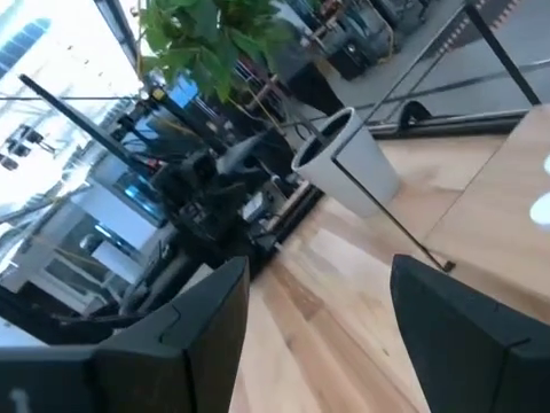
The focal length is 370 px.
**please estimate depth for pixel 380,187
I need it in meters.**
It's about 0.584 m away.

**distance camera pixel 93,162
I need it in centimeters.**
Roughly 411.0 cm from the viewpoint.

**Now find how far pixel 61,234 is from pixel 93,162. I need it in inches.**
Close to 33.3 in.

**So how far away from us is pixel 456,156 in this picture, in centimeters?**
About 53.0 cm from the camera.

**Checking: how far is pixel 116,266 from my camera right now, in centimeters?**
The depth is 180.9 cm.

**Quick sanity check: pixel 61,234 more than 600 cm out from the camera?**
no

